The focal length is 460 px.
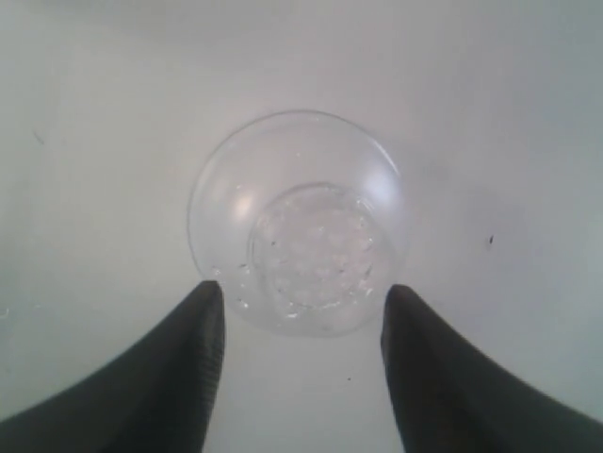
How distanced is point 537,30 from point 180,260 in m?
0.179

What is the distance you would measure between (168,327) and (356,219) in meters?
0.121

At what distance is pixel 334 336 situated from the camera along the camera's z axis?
0.209 meters

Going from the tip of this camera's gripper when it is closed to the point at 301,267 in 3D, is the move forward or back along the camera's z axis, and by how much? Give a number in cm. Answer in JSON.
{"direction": "forward", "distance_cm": 8.1}

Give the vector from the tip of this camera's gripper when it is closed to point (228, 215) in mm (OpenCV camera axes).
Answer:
(-31, -30, 72)

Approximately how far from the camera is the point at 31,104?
17.5cm

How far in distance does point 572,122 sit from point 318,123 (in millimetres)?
115

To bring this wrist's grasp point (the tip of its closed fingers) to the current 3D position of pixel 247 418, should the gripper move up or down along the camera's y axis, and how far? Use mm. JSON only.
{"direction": "down", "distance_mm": 61}

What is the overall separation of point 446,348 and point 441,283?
0.431 ft

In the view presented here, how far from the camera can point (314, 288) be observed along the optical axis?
0.667 feet

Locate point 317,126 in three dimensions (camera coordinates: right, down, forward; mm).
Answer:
(7, -32, 191)

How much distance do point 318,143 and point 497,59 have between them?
8.4 cm

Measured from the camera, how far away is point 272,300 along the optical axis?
0.660ft

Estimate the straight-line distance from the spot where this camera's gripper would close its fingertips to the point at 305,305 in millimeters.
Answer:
85

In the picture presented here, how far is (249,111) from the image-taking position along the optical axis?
0.187 metres

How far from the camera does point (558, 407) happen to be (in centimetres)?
6.9

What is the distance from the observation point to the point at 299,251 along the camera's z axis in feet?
0.654

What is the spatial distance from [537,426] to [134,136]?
0.163m

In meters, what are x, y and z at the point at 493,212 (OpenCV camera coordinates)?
(0.087, 0.003, 0.210)

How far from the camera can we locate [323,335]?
0.208 m

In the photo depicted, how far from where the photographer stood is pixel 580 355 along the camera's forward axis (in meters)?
0.230

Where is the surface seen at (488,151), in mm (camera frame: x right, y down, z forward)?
(82, -24, 205)
